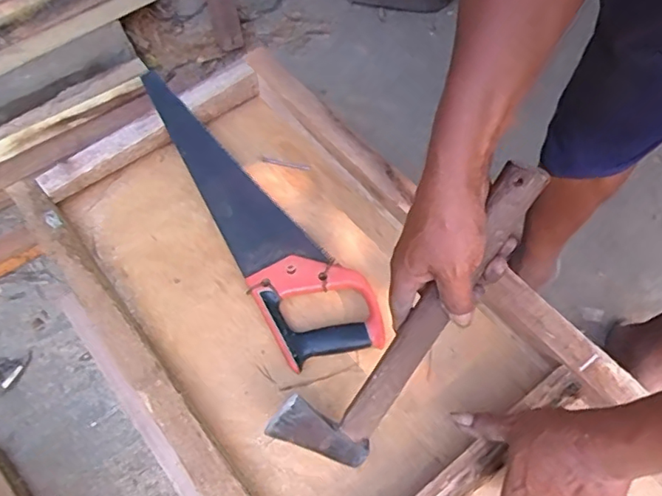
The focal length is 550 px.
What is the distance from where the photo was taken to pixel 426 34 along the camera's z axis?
4.238 feet

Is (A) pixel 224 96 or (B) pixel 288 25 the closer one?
(A) pixel 224 96

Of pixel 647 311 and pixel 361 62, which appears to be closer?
pixel 647 311

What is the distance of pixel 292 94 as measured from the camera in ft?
2.525

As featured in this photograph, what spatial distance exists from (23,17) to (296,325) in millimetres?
934

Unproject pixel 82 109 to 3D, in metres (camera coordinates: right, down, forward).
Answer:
(-0.498, -0.278, 1.083)

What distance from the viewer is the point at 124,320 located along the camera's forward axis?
611 mm

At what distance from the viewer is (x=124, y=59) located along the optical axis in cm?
117.7

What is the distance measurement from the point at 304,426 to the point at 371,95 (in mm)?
880

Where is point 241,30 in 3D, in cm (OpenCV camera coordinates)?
(-20.4, -49.6, 124.9)

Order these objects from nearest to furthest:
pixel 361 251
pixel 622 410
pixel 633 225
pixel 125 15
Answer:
1. pixel 622 410
2. pixel 361 251
3. pixel 633 225
4. pixel 125 15

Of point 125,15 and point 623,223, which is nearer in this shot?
point 623,223

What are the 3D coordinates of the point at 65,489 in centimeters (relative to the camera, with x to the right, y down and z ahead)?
(-42.3, 38.5, 86.0)

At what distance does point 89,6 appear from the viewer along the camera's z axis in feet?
3.743

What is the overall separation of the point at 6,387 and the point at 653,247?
118.4 cm

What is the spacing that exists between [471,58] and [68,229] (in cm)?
52.5

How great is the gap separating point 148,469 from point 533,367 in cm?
61.6

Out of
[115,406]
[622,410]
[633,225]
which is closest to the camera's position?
[622,410]

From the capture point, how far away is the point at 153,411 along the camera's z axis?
1.848ft

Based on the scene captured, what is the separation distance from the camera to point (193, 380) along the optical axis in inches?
25.11

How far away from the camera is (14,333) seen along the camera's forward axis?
97.6cm

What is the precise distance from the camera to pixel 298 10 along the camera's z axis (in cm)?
131.3

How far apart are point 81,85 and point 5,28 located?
0.185m
